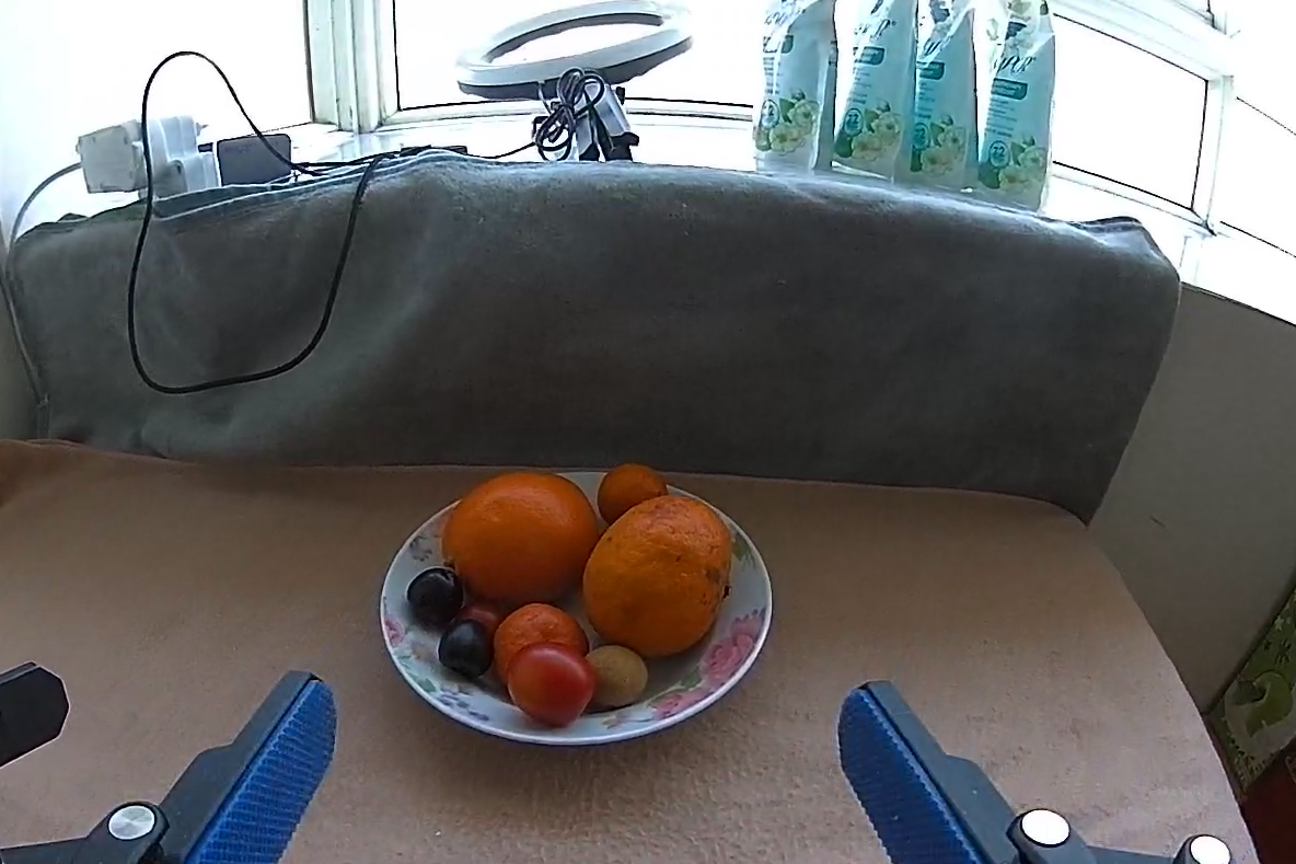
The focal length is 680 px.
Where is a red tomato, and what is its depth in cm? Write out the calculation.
Position in the image: (551, 679)
Endpoints: (515, 659), (586, 706)
Size in the image = sqrt((586 - 515)^2 + (706 - 659)^2) = 85 px
Real size: about 3.2 cm
Distance = focal length * real size / size in the image = 680 * 3.2 / 85 = 25.6 cm
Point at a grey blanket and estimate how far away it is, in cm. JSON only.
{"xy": [520, 313], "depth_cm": 33.9}
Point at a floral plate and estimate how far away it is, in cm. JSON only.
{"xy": [690, 679], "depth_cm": 26.9}
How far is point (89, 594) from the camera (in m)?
0.33
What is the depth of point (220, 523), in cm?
38.8
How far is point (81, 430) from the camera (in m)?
0.43
